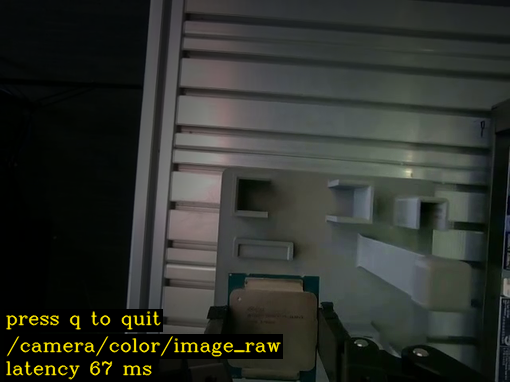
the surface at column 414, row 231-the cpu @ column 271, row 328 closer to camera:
the cpu @ column 271, row 328
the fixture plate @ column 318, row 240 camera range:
32cm
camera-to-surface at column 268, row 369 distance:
15cm
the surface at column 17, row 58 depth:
120cm
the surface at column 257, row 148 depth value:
33cm
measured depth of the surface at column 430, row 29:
33cm
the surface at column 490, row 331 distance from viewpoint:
31cm
